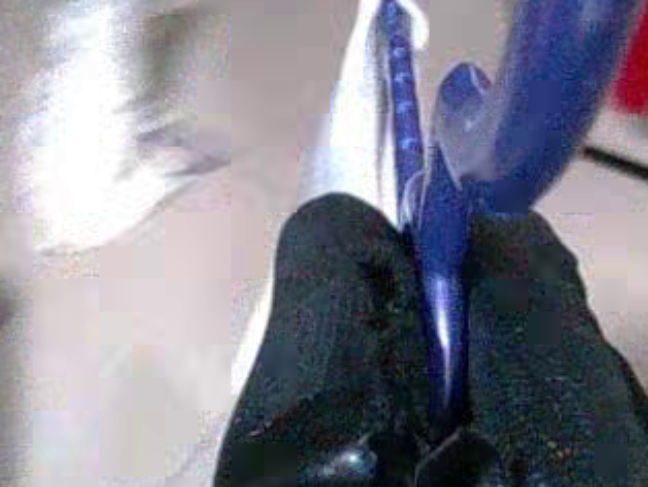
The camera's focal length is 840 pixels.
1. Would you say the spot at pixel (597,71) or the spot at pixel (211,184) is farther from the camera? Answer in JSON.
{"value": "spot at pixel (211,184)"}
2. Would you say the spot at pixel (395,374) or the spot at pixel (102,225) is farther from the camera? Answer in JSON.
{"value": "spot at pixel (102,225)"}
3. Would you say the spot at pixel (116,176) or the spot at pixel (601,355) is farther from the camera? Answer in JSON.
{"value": "spot at pixel (116,176)"}
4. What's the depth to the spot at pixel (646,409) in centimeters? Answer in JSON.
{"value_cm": 6.5}
